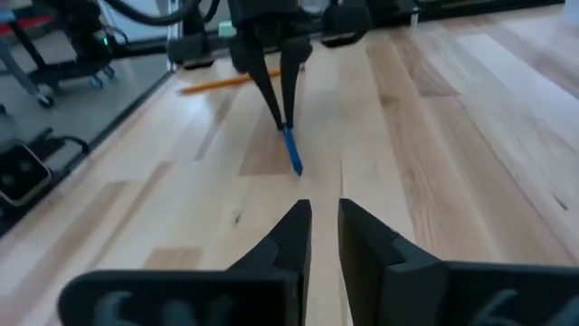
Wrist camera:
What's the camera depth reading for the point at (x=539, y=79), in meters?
0.309

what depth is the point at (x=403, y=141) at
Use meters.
0.260

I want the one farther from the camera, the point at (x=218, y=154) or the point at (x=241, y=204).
point at (x=218, y=154)

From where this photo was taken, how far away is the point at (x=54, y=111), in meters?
2.425

